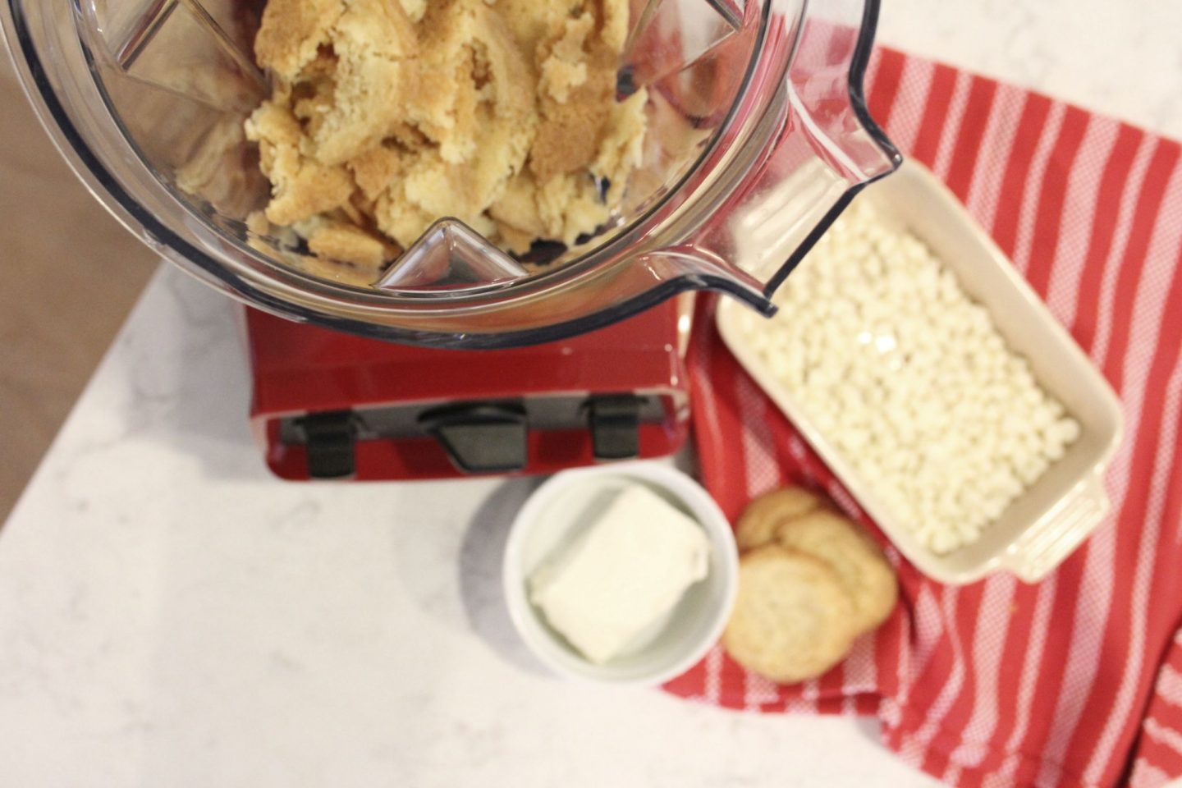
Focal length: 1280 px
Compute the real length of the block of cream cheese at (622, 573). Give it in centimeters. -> 7.0 centimeters.
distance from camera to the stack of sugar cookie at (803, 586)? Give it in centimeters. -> 53.6 centimeters.
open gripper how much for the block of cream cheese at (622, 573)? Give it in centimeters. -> 4.6 centimeters.
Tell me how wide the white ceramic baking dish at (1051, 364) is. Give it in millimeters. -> 116 millimeters.
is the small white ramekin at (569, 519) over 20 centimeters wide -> Nope.
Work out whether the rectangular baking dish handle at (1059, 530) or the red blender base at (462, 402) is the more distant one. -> The rectangular baking dish handle.
